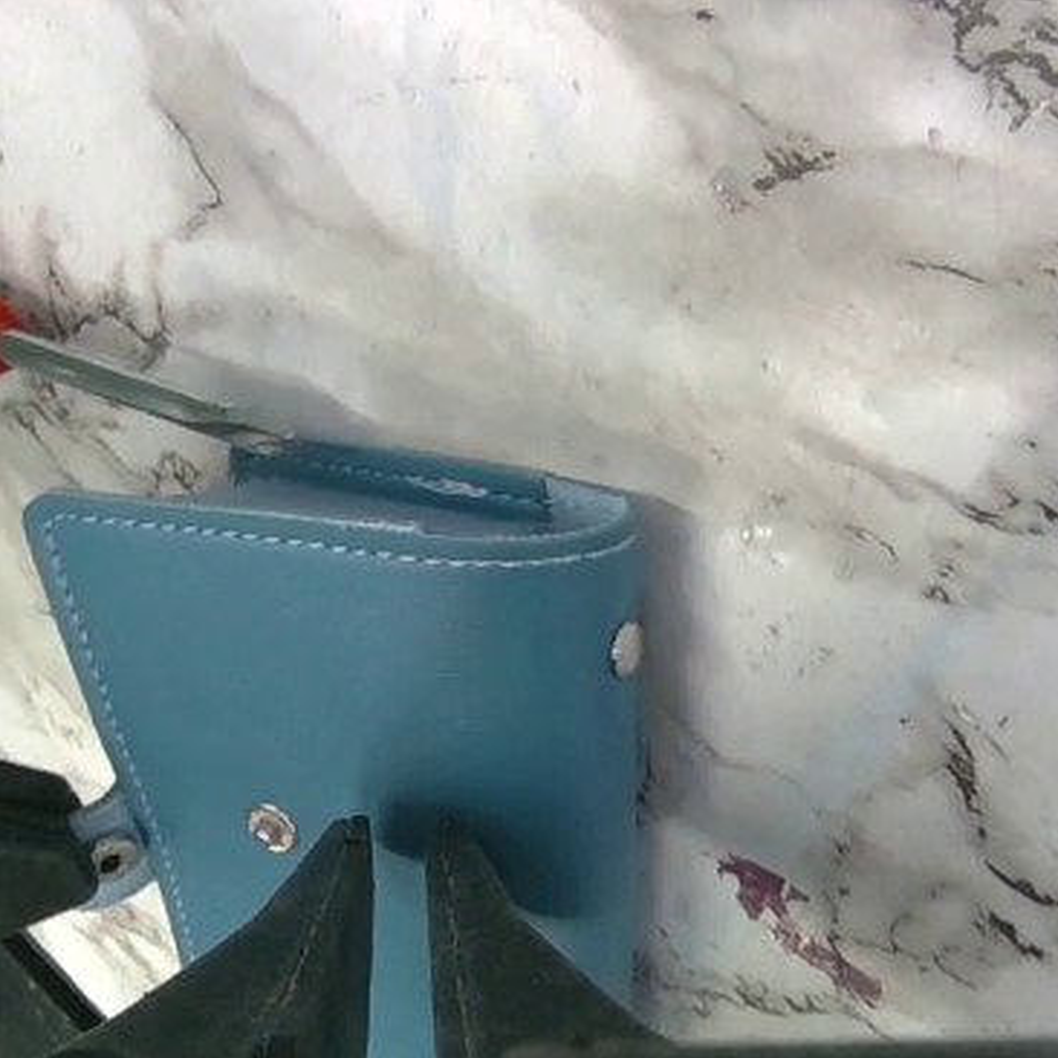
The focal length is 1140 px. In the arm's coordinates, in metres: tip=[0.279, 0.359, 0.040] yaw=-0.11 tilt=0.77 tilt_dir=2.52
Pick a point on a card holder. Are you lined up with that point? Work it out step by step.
Card holder: pixel (388, 634)
Going straight down, the gripper lands at: (418, 834)
Error right in the image ≈ -0.001 m
Error up in the image ≈ 0.031 m
Image right, in the arm's axes = (cos(yaw), sin(yaw)) = (cos(-0.11), sin(-0.11)) = (0.994, -0.110)
Image up, in the arm's axes = (-sin(yaw), cos(yaw)) = (0.110, 0.994)
Move = error right · image right + error up · image up = -0.001 · (0.994, -0.110) + 0.031 · (0.110, 0.994) = (0.002, 0.031) m
Target = tip + move = (0.279, 0.359) + (0.002, 0.031) = (0.281, 0.390) m
Length of the move = √(0.002² + 0.031²) = 0.031 m
Lined up (within 0.02 m)? 0.031 ≥ 0.02, so no
